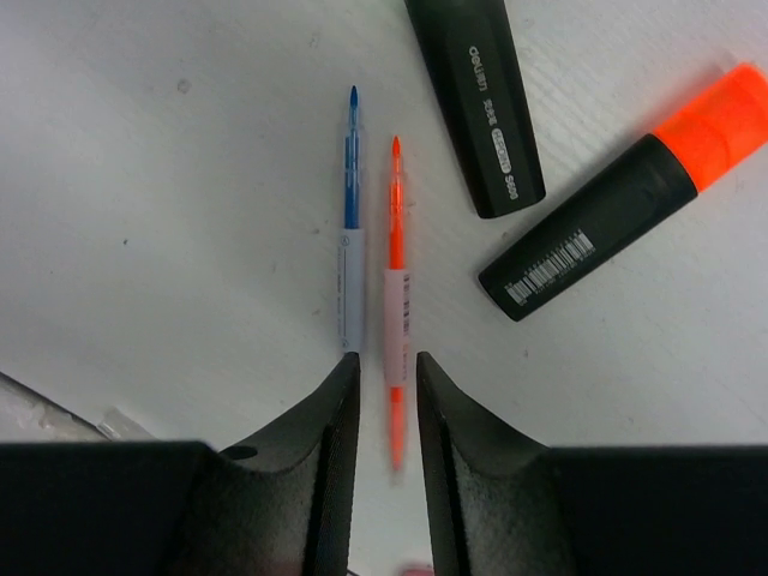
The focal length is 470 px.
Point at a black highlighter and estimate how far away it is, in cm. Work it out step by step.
Location: (465, 36)
Edge pixels: (442, 111), (522, 85)
Apparent span = sqrt((522 - 442)^2 + (111 - 85)^2) = 84 px
Real span: about 2.5 cm
Depth = focal length * real span / apparent span = 470 * 2.5 / 84 = 14.0 cm
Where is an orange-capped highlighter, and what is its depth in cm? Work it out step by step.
Location: (684, 156)
Edge pixels: (611, 164), (656, 224)
Apparent span = sqrt((656 - 611)^2 + (224 - 164)^2) = 75 px
Real span: about 2.5 cm
Depth = focal length * real span / apparent span = 470 * 2.5 / 75 = 15.7 cm
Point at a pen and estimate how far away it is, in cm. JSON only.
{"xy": [396, 275], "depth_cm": 17.2}
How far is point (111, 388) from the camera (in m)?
0.198
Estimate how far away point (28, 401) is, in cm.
19.8
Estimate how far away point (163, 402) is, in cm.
20.1
